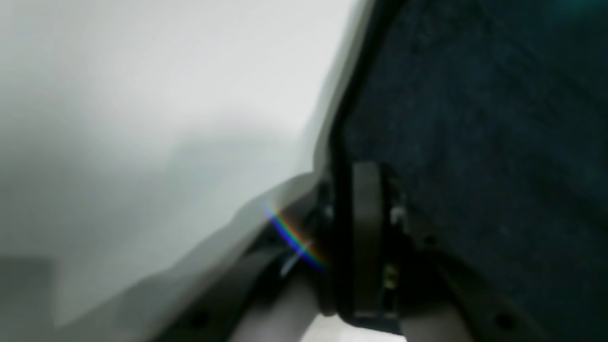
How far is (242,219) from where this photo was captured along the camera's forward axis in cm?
12.4

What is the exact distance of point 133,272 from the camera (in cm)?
11.7

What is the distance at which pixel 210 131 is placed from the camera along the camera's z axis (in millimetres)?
126

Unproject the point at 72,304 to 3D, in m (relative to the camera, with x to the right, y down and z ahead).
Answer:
(-0.068, 0.040, 0.114)

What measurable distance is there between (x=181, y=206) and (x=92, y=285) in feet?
0.112

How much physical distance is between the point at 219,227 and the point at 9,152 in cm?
6.2

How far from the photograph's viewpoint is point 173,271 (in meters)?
0.119

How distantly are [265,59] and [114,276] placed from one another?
0.086m

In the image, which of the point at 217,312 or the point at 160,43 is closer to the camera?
the point at 217,312

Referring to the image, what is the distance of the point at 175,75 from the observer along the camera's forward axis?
12.6 centimetres

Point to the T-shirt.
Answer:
[570, 147]

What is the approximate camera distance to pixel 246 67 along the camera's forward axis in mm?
130

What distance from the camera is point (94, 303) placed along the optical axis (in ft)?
0.376

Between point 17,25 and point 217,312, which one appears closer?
point 217,312

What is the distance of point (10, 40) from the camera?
0.118 m

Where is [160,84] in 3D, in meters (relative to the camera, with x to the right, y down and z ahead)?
(-0.046, -0.028, 0.125)

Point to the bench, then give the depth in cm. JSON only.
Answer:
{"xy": [125, 82], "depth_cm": 12.3}
